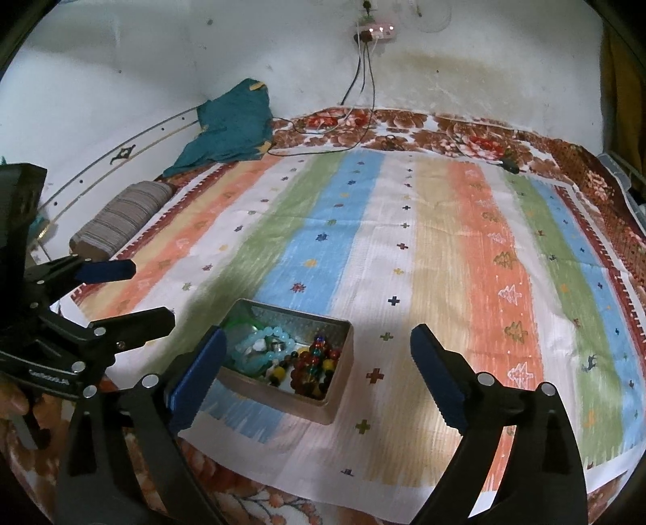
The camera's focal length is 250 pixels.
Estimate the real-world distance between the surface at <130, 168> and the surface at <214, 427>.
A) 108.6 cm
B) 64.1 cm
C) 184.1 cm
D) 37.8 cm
A) 108.6 cm
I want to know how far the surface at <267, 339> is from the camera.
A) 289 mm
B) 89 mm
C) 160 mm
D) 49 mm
A) 289 mm
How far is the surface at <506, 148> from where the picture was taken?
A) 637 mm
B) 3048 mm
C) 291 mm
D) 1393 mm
A) 637 mm
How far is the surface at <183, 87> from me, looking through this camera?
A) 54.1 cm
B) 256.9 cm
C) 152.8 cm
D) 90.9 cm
D) 90.9 cm
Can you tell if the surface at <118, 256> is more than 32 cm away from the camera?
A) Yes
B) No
A) Yes
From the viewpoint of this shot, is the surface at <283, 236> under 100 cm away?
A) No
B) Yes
B) Yes
